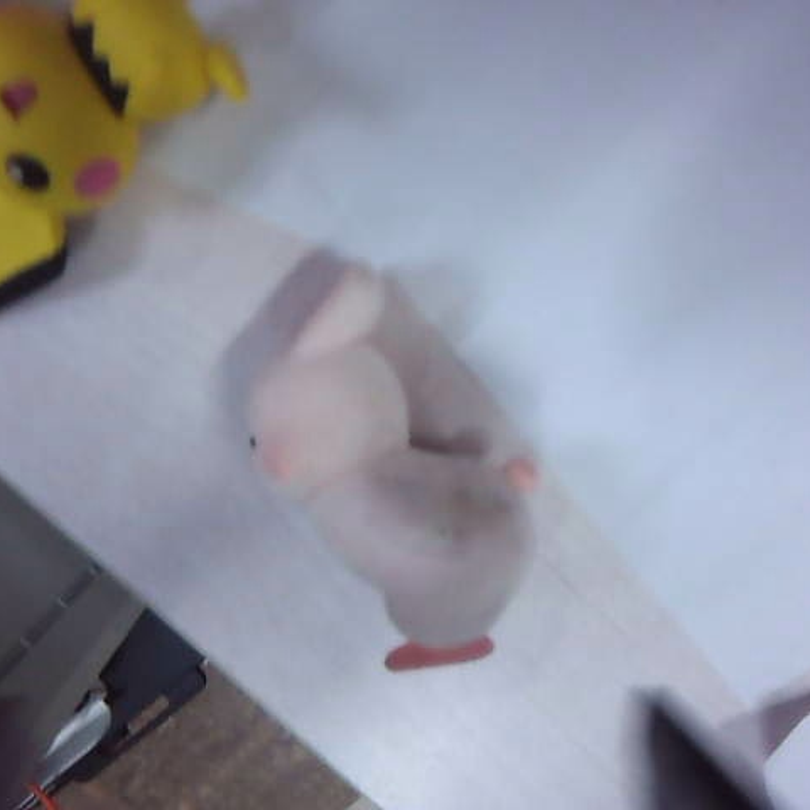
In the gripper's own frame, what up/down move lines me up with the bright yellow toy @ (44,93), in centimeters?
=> It's 6.0 cm up in the gripper's frame.
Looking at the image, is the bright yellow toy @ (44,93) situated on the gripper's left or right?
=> It's left for the bright yellow toy @ (44,93).
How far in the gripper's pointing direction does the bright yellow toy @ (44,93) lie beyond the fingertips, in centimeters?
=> Close to 6.6 cm.
